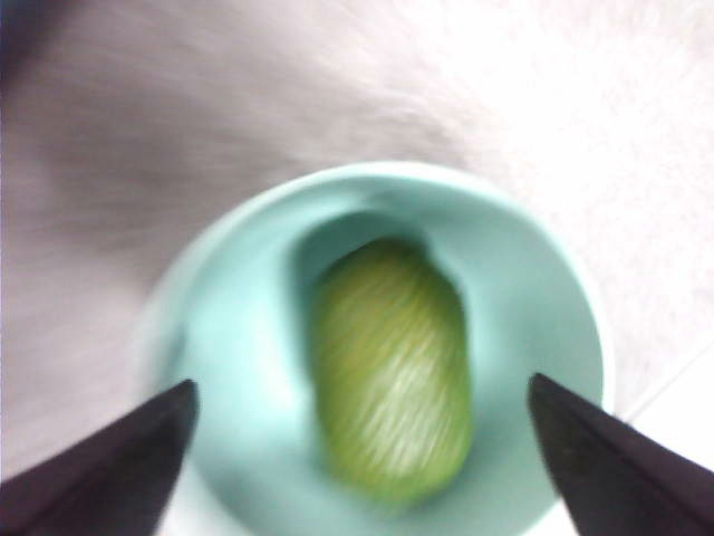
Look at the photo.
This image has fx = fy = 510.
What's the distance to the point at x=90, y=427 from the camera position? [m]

0.180 m.

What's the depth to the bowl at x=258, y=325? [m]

0.170 m.

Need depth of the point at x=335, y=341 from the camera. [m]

0.138 m.

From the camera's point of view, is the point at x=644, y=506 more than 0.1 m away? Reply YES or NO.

NO.

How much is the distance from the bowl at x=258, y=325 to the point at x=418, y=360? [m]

0.060 m.

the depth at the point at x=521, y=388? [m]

0.156 m.

